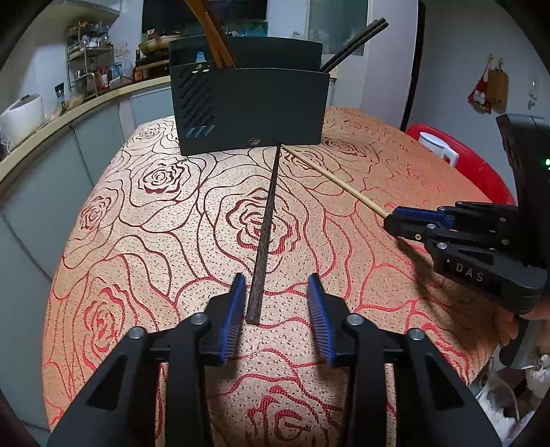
Tell me the distance from the viewpoint to the spot at (124, 161).
Answer:
~10.4 inches
What's the z-distance of the spot at (378, 263) from the camera?
Answer:
~5.8 inches
Now determine: the spot at (291, 65) or the spot at (410, 166), which is farther from the camera?
Answer:
The spot at (410, 166)
What's the range from the camera to the spot at (124, 90)?
Answer:
~27.8 inches
What's the depth to the spot at (243, 340)?
Answer:
~4.2 inches
What distance is there between the spot at (419, 114) and the spot at (124, 90)?
Answer:
~99.9 inches
Find the real distance, not the image one, between the spot at (410, 166) and the spot at (291, 65).
Answer:
~9.7 inches
